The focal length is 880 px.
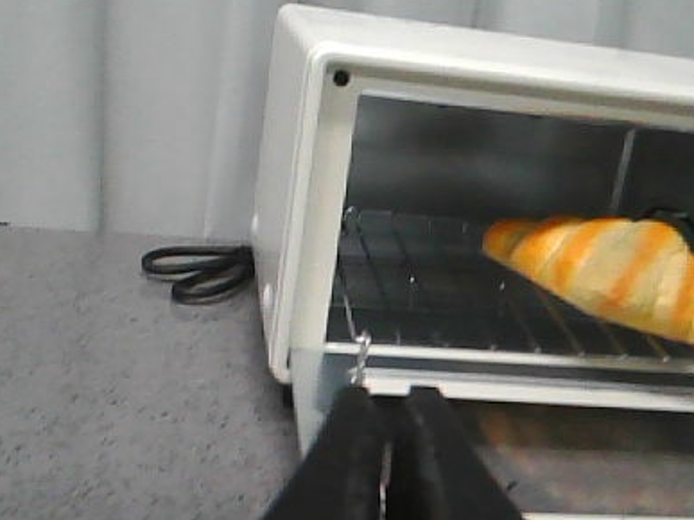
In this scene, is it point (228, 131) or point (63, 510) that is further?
point (228, 131)

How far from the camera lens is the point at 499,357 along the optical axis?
0.49 m

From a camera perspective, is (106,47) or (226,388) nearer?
(226,388)

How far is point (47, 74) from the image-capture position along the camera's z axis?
2.175ft

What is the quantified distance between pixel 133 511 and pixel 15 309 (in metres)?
0.22

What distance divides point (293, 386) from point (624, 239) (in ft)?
0.63

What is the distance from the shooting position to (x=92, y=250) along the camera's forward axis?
2.189ft

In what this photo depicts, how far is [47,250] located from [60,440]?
24.4 cm

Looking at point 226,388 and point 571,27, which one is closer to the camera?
point 226,388

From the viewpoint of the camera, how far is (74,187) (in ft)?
2.29

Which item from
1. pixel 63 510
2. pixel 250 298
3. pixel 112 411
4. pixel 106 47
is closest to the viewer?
pixel 63 510

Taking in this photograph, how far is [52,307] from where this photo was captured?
1.888 feet

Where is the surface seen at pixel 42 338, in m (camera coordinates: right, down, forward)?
(-0.179, 0.045, 0.538)

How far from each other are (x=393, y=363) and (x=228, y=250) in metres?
0.23

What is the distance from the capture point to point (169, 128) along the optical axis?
2.306 ft

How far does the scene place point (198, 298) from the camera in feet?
2.00

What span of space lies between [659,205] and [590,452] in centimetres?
22.1

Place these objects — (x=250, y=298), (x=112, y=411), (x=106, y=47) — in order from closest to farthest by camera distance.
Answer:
(x=112, y=411), (x=250, y=298), (x=106, y=47)

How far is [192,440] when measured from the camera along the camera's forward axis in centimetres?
45.8

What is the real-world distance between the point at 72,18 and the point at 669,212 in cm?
45.4

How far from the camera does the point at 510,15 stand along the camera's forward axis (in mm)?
723

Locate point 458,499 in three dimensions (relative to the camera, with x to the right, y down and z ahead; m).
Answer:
(0.011, 0.022, 0.085)

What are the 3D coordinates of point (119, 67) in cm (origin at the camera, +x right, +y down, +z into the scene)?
(-17.5, -14.9, 68.3)
